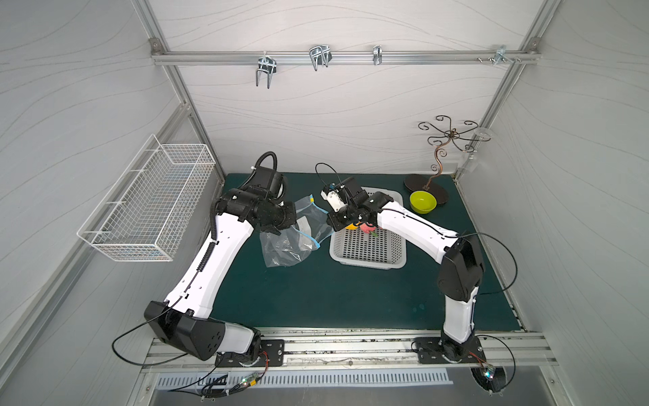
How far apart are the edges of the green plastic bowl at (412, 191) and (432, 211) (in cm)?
11.7
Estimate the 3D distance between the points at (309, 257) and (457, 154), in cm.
71.4
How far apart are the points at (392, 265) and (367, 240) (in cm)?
18.6
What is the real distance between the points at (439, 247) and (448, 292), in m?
0.106
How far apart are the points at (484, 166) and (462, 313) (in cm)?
73.1
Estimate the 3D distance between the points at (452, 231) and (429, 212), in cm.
56.8
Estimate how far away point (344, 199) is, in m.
0.692
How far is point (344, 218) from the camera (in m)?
0.742
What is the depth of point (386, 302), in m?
0.857
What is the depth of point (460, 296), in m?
0.507
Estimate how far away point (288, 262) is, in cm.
88.5
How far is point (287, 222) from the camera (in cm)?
65.1
